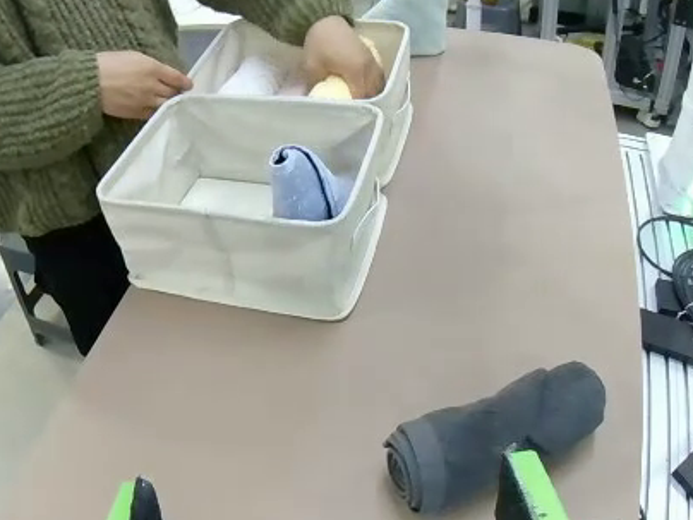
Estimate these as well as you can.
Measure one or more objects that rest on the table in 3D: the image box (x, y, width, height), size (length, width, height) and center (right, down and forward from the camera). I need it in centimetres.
dark gray rolled towel: [384, 362, 222, 153]; [20.4, 7.1, 7.7]; [13.8, 15.8, 51.8] cm

